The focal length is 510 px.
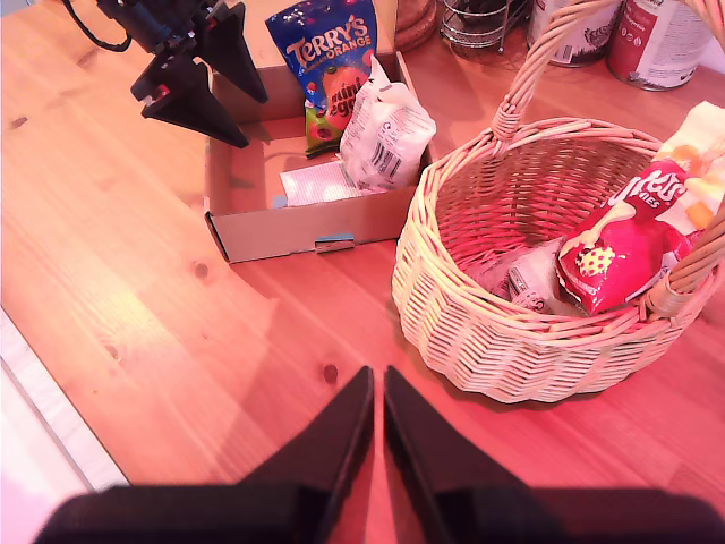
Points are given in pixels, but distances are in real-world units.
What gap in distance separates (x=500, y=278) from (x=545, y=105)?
0.298 meters

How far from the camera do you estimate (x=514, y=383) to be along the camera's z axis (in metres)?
0.316

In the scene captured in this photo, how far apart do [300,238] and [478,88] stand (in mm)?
310

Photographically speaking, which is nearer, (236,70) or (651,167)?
(651,167)

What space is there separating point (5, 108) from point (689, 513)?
0.756m

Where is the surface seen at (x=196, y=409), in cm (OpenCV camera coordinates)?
(-12.7, 9.9, 37.7)

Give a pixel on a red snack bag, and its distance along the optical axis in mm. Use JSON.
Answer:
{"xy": [617, 255], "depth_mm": 283}

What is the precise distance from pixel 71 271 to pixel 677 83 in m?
0.664

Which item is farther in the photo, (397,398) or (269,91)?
(269,91)

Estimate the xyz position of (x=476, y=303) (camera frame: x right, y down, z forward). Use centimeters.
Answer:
(5.9, 1.6, 28.3)

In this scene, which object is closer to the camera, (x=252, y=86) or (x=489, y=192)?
(x=489, y=192)

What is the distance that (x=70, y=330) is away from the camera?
0.421m

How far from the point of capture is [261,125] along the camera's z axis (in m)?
0.566

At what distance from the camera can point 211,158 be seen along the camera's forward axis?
43.6 centimetres

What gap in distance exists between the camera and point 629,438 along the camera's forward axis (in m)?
0.355

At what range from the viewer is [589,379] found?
31.9cm

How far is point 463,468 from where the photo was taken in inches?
3.24

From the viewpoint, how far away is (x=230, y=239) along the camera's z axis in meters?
0.425
